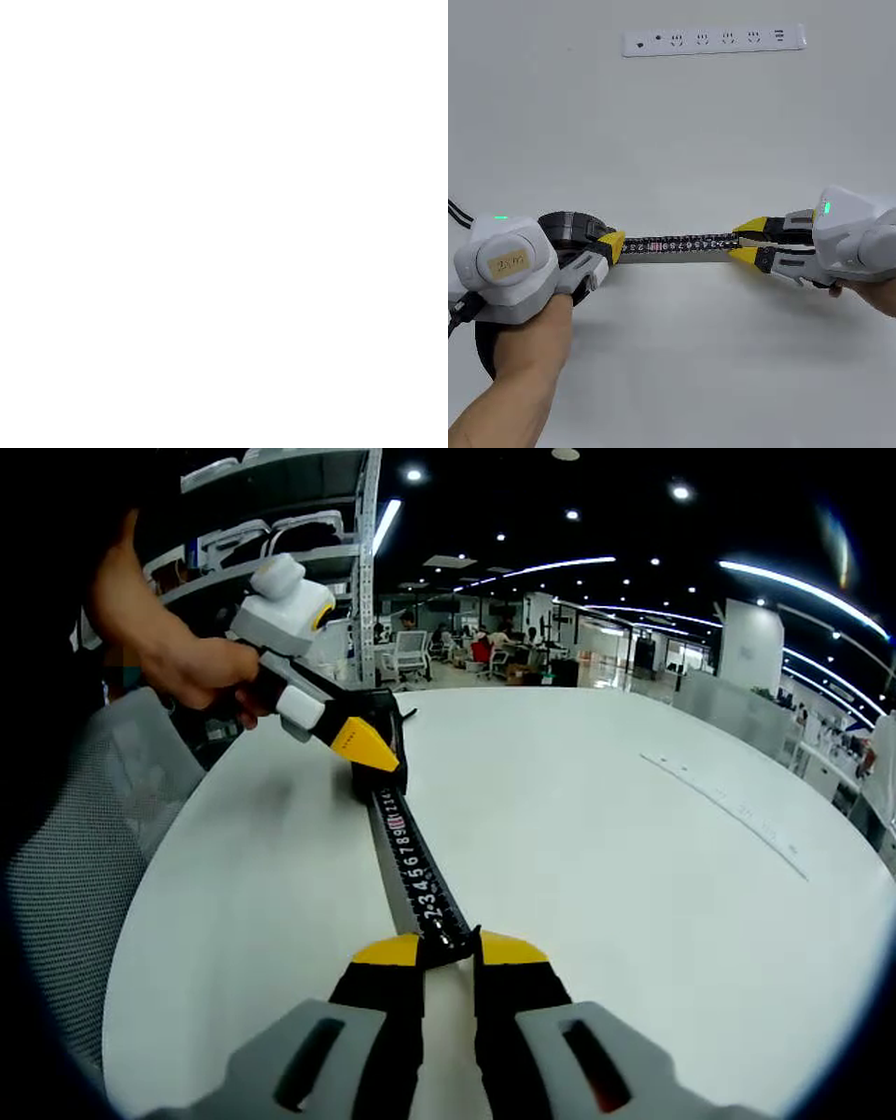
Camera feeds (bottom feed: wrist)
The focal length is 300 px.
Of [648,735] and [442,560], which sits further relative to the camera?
[442,560]

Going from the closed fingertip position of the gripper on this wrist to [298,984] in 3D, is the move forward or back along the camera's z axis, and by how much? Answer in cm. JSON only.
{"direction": "back", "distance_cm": 2.0}

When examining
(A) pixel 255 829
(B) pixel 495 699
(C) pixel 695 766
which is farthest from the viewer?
(B) pixel 495 699

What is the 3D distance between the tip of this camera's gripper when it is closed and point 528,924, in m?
0.04

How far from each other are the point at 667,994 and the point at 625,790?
21.7 centimetres

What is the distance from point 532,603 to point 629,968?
21.355 ft

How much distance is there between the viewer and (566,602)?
16.557 feet

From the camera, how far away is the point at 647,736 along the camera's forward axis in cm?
43.3

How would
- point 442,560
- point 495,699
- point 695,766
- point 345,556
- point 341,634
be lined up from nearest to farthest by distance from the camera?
point 695,766, point 495,699, point 345,556, point 341,634, point 442,560

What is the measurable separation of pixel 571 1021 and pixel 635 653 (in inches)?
267.37

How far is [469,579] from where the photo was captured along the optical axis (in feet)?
16.21

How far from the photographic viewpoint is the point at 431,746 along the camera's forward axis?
34.9 cm

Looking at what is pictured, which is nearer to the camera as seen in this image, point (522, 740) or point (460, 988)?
point (460, 988)

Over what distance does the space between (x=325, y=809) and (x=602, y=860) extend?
0.722ft

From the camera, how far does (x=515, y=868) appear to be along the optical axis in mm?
181

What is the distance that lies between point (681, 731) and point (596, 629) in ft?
19.68

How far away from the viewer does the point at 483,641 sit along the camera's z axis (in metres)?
4.60

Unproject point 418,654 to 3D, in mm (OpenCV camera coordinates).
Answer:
(-463, -1774, 3489)

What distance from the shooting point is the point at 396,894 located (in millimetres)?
149

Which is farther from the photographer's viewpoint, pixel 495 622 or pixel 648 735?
pixel 495 622

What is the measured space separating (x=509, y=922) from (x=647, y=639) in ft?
22.82

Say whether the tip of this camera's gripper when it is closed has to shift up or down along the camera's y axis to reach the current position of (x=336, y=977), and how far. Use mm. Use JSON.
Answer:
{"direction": "down", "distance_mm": 26}

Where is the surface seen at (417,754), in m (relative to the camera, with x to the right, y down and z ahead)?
(-0.042, -0.044, 0.332)

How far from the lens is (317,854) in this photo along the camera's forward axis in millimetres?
187

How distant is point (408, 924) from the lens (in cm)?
12.9

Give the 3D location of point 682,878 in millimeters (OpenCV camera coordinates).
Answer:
(167, 62, 162)

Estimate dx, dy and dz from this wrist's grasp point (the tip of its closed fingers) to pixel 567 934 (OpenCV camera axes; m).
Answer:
(0.057, 0.014, 0.012)
